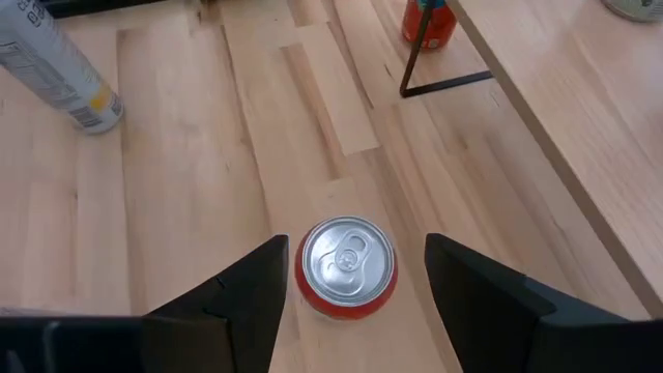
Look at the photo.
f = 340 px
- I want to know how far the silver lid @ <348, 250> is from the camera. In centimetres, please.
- 20.0 centimetres.
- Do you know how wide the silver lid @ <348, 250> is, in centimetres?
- 5.3 centimetres.
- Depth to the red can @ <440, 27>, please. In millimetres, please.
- 402 millimetres.
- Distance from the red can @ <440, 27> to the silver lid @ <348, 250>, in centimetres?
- 33.1 centimetres.
